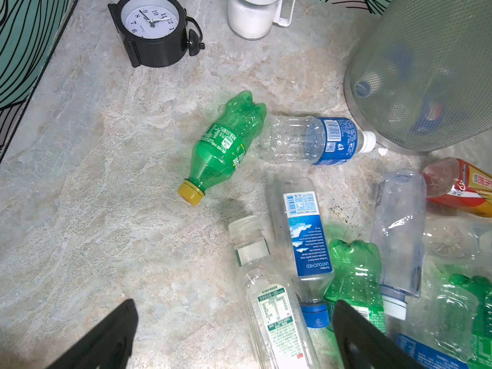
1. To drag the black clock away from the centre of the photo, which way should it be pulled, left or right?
left
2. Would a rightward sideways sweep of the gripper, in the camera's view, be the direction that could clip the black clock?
no
